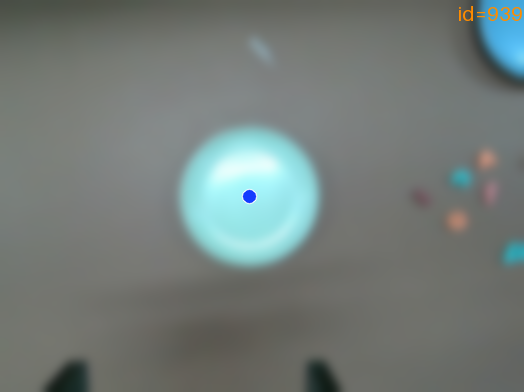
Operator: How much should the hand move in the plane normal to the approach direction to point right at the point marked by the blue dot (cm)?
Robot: right: 5.1 and up: 7.6
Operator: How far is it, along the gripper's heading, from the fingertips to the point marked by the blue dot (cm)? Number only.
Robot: 39.3
